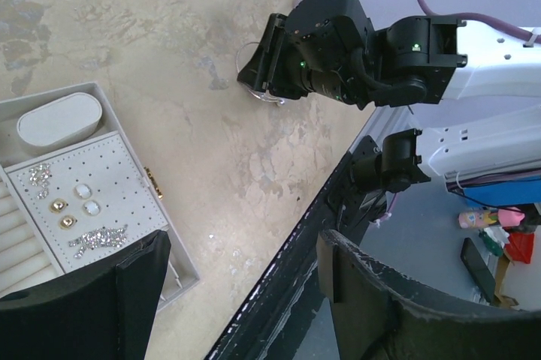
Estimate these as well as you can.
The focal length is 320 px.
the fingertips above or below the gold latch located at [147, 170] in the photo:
below
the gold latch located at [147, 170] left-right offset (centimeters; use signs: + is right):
-11
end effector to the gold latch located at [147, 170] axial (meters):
0.15
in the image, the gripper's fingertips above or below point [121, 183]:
below
